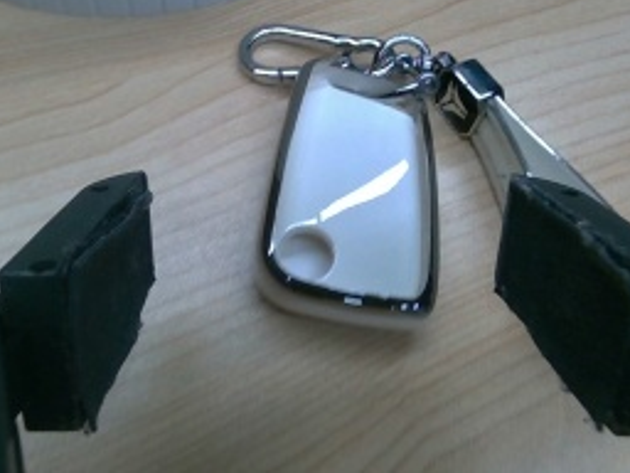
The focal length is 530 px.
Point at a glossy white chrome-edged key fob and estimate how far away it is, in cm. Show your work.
Pixel: (350, 242)
Endpoints: (274, 182), (437, 208)
Span in the image = √((437 - 274)² + (208 - 182)²) = 165 px
Actual span ≈ 3.9 cm
Distance = focal length × actual span / span in the image = 530 × 3.9 / 165 = 12.5 cm
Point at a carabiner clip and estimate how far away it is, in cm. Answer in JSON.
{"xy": [345, 45], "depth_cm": 15.9}
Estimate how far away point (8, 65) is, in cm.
15.4
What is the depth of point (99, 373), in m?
0.075
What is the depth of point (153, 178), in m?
0.138
